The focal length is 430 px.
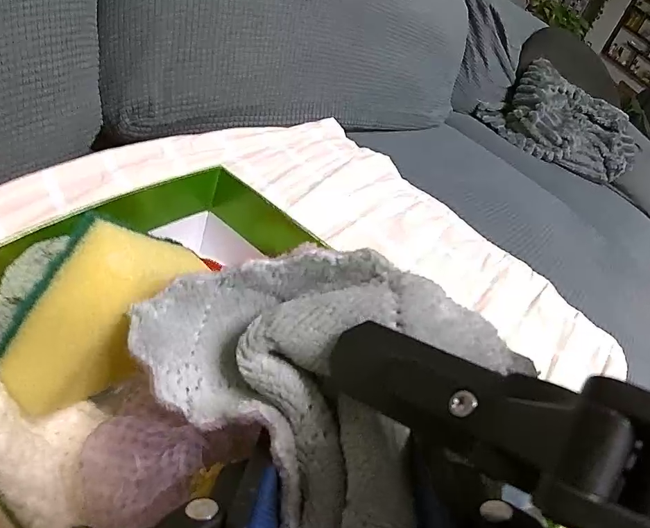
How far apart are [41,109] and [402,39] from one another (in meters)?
0.505

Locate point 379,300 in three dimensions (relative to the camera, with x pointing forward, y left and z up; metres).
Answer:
(0.110, -0.014, -0.009)

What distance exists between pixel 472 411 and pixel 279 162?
0.358 meters

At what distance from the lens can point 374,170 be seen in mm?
443

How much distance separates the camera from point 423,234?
38.7 centimetres

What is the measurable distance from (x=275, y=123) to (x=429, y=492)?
1.546 feet

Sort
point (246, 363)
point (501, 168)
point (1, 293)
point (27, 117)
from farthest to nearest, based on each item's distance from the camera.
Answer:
point (501, 168) → point (27, 117) → point (1, 293) → point (246, 363)

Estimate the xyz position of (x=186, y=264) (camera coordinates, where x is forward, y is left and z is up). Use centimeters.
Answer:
(13.4, 4.5, 0.1)

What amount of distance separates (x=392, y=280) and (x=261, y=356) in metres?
0.041

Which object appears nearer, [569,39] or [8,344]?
[8,344]

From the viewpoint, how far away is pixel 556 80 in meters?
0.944

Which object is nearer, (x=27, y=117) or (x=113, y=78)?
(x=27, y=117)

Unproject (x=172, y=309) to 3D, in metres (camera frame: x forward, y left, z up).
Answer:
(0.110, 0.041, -0.011)

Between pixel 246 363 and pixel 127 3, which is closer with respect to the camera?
pixel 246 363

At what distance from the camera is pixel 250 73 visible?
426 mm

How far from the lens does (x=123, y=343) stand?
11.7cm

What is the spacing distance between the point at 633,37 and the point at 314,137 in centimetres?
471.0

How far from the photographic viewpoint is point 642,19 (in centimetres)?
293.6

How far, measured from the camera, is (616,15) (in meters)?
3.101

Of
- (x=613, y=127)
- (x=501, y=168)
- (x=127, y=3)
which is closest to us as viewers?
(x=127, y=3)

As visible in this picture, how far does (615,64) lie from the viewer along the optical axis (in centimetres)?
337.1

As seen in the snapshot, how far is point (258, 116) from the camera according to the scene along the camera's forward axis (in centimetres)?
46.5

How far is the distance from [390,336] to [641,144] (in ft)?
4.882
